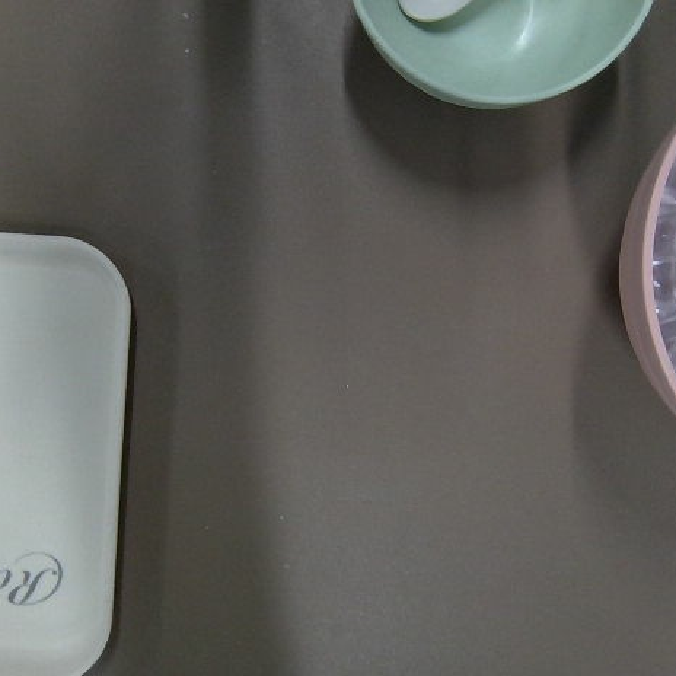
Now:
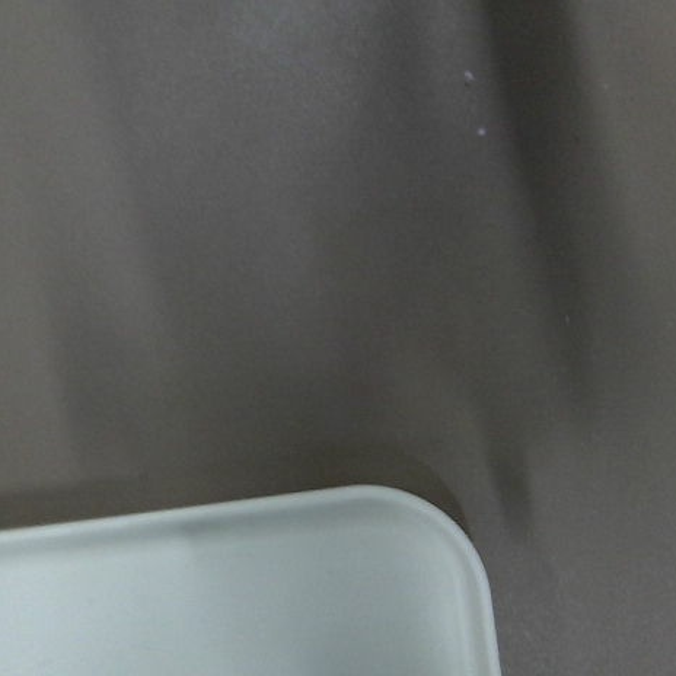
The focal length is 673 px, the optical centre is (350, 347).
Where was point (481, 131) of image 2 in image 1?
[186, 51]
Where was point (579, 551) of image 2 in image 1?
[195, 308]
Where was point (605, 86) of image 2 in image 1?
[262, 40]
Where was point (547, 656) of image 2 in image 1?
[165, 365]
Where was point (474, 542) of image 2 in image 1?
[135, 291]
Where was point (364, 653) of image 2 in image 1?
[58, 343]
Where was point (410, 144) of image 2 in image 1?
[142, 49]
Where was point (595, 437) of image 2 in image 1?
[217, 243]
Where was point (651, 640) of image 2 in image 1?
[227, 367]
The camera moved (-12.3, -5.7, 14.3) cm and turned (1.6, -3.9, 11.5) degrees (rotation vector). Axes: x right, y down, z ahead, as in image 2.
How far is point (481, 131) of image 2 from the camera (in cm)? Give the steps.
In image 1: (186, 51)
Lens distortion: small
With the camera's turn undone = (186, 51) rotated by (-1.6, 3.9, -11.5) degrees = (183, 111)
Parallax in x = 183 − 481 = -298 px
Pixels from centre = 183 − 350 = -167 px
Depth = (focal length × move right − pixels from centre × move ahead) ÷ parallax = (673 × (-12.3) − (-167) × 14.3) ÷ (-298) = (-8277.9 − (-2388.1)) ÷ (-298) = -5889.8 ÷ (-298) = 19.8 cm
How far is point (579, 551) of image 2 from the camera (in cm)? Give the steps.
In image 1: (195, 308)
Lens distortion: small
With the camera's turn undone = (195, 308) rotated by (-1.6, 3.9, -11.5) degrees = (240, 354)
Parallax in x = 240 − 579 = -339 px
Pixels from centre = 240 − 350 = -110 px
Depth = (focal length × move right − pixels from centre × move ahead) ÷ parallax = (673 × (-12.3) − (-110) × 14.3) ÷ (-339) = (-8277.9 − (-1573)) ÷ (-339) = -6704.9 ÷ (-339) = 19.8 cm
